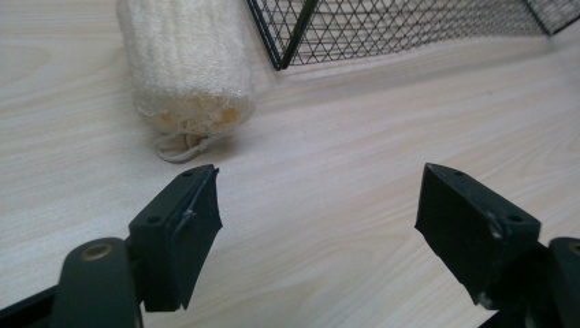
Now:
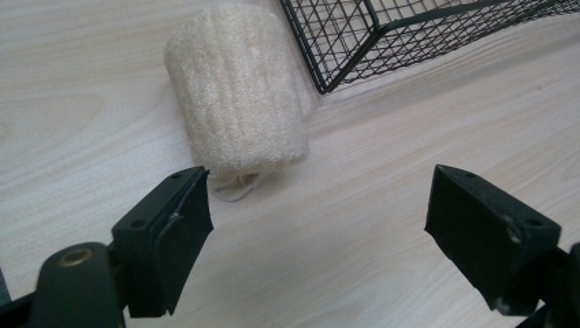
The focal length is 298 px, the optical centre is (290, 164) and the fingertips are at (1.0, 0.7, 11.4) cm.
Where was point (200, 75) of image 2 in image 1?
[145, 11]
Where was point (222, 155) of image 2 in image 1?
[158, 82]
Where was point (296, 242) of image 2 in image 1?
[243, 211]
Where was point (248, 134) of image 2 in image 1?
[187, 63]
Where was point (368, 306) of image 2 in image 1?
[321, 287]
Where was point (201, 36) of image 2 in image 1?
out of view
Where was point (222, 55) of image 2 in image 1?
out of view
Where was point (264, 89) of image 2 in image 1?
[208, 27]
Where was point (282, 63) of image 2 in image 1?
[231, 16]
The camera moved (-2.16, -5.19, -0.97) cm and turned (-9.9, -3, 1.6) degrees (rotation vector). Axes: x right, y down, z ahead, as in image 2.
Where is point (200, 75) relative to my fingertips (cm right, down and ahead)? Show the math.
In image 1: (145, 11)
Lens distortion: small
Without the rotation = (145, 11) rotated by (9.9, 3, -1.6) degrees = (144, -51)
Parallax in y = -51 - 75 = -126 px
Pixels from centre = -51 - 164 = -215 px
Depth = (focal length * move down - pixels from centre * move ahead) / parallax = (298 * (-5.19) - (-215) * (-0.97)) / (-126) = (-1546.62 - 208.55) / (-126) = -1755.17 / (-126) = 13.9 cm
Right of the camera = (x - centre x) * depth / focal length = (200 - 290) * 13.9 / 298 = -4.2 cm
Down from the camera = (y - centre y) * depth / focal length = (75 - 164) * 13.9 / 298 = -4.2 cm
Offset = (right, down, depth) - fingertips = (-4.2, -4.2, 13.9) - (1.0, 0.7, 11.4) = (-5.2, -4.9, 2.5) cm
If I closed now, would that point be between the fingertips? no
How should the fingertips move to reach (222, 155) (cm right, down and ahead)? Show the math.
In image 1: (158, 82)
Lens distortion: small
Without the rotation = (158, 82) rotated by (9.9, 3, -1.6) degrees = (166, 30)
Parallax in y = 30 - 155 = -125 px
Pixels from centre = 30 - 164 = -134 px
Depth = (focal length * move down - pixels from centre * move ahead) / parallax = (298 * (-5.19) - (-134) * (-0.97)) / (-125) = (-1546.62 - 129.98) / (-125) = -1676.6 / (-125) = 13.4 cm
Right of the camera = (x - centre x) * depth / focal length = (222 - 290) * 13.4 / 298 = -3.1 cm
Down from the camera = (y - centre y) * depth / focal length = (155 - 164) * 13.4 / 298 = -0.4 cm
Offset = (right, down, depth) - fingertips = (-3.1, -0.4, 13.4) - (1.0, 0.7, 11.4) = (-4.1, -1.1, 2.0) cm
If I closed now, would that point be between the fingertips? no
